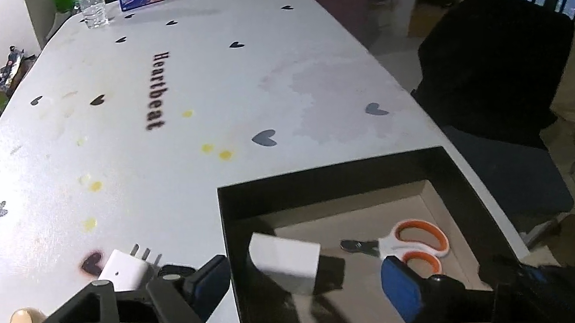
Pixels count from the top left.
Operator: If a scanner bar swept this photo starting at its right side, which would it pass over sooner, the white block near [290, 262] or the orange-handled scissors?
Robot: the orange-handled scissors
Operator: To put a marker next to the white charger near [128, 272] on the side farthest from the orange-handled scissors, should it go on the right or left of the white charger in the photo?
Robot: left
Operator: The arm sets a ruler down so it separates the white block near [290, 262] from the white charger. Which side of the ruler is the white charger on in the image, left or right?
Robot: left
